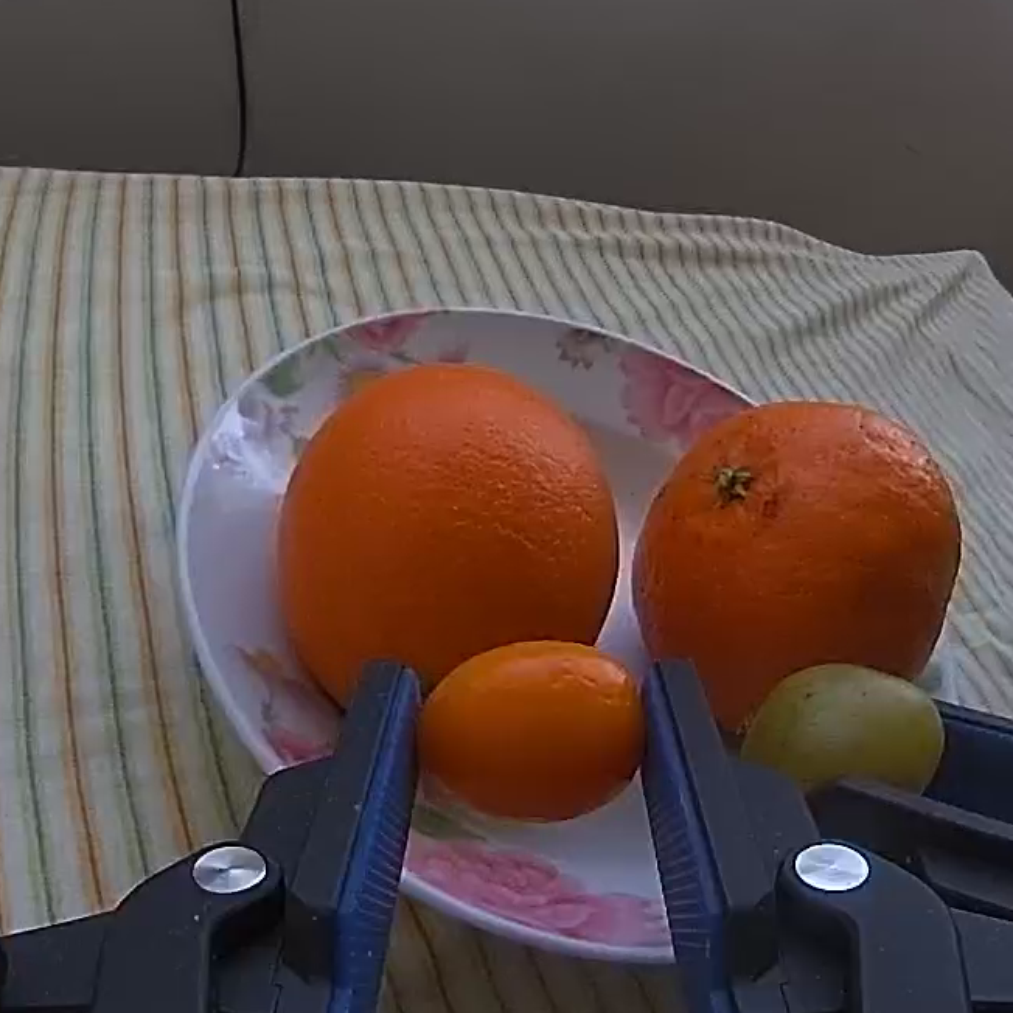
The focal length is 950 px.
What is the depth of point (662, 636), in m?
0.19
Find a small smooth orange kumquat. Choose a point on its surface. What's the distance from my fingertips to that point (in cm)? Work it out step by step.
Where the fingertips would meet: pixel (528, 687), depth ~ 13.1 cm
Small smooth orange kumquat: pixel (535, 729), depth ~ 10.9 cm
Ahead = object depth - fingertip depth = 10.9 - 13.1 = -2.2 cm
Right of the fingertips ~ 0.1 cm
Down from the fingertips ~ -0.1 cm
Distance = sqrt(ahead**2 + right**2 + down**2) = sqrt((-2.2)**2 + 0.1**2 + (-0.1)**2) = 2.2 cm
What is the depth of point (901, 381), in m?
0.38
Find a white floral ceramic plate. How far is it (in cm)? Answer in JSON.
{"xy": [224, 496], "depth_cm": 18.5}
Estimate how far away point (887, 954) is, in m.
0.07
